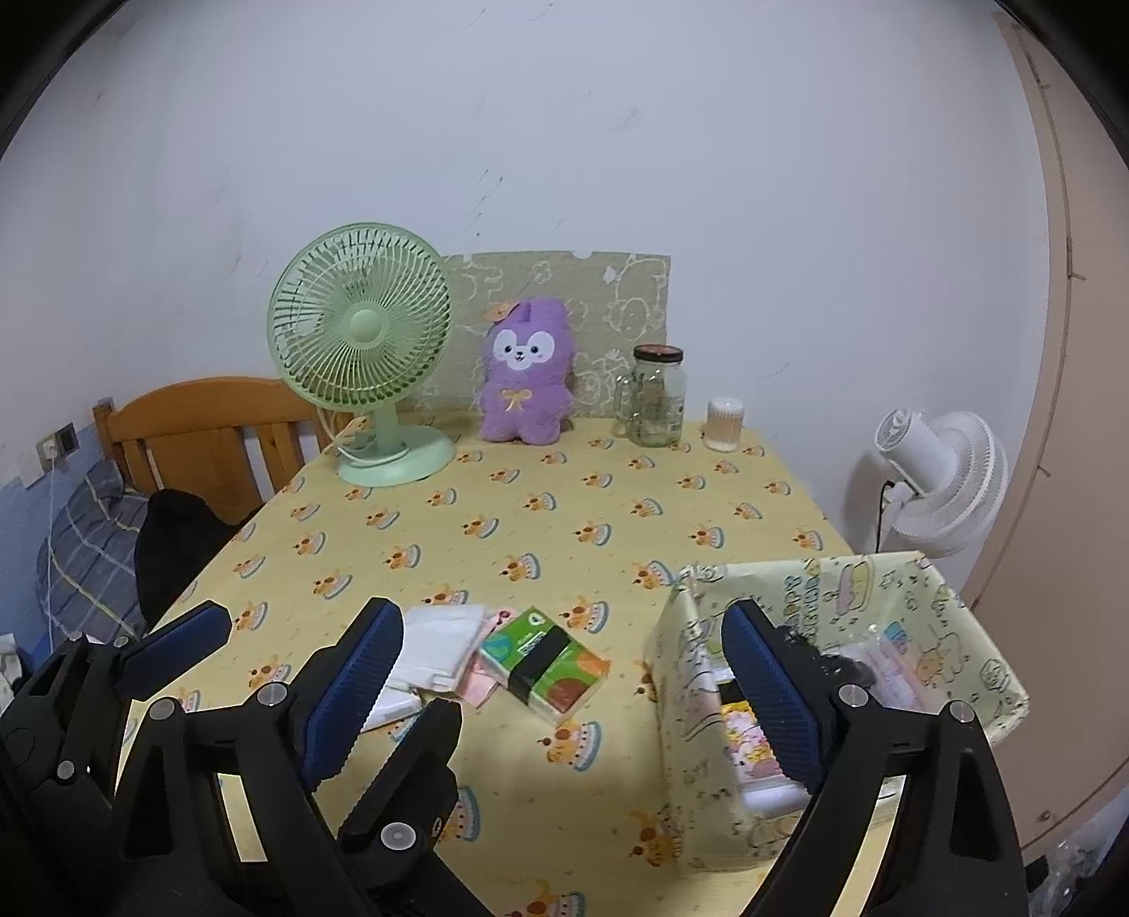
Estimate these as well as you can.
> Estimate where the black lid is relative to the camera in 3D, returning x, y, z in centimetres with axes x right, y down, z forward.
(12.0, -18.6, 57.4)
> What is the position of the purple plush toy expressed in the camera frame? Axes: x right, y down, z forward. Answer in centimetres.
(-4.8, -12.2, 60.4)
